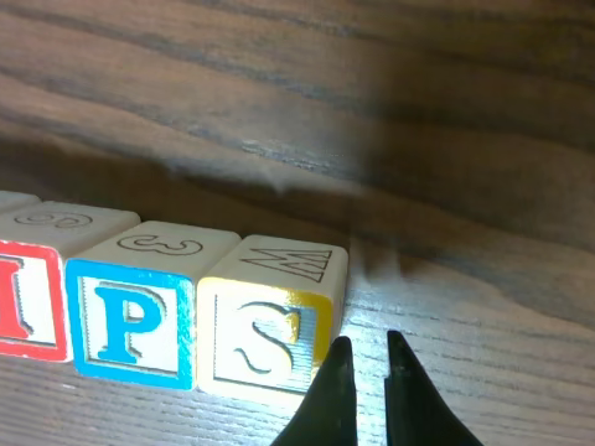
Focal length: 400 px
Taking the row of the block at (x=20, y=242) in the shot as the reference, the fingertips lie below it.
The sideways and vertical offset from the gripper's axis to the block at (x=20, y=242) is 7.4 centimetres to the left and 3.0 centimetres up.
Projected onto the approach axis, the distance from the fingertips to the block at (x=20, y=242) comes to 0.6 centimetres.
